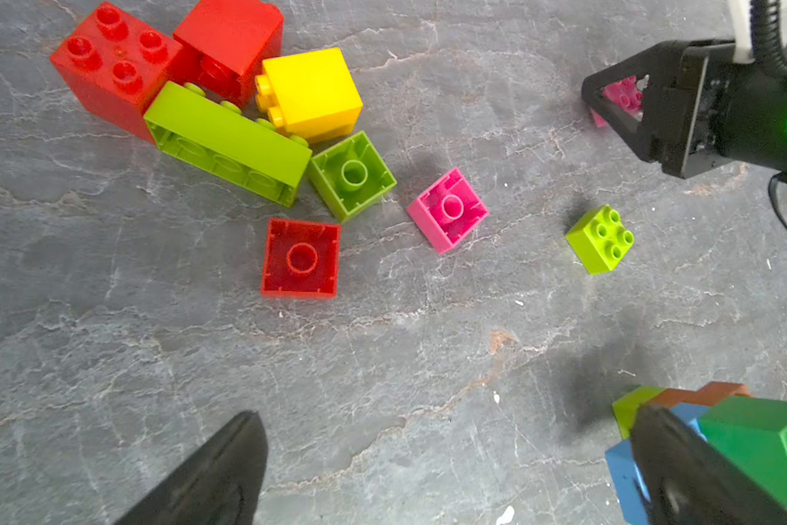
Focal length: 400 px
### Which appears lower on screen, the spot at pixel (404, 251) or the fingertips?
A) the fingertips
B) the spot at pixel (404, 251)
A)

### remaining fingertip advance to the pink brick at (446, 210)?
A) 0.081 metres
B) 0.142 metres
B)

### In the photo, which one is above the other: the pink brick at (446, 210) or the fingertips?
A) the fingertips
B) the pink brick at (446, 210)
B)

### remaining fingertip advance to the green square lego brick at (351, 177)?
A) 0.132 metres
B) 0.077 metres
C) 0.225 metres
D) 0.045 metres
A)

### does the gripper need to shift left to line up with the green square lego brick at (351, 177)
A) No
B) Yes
B)

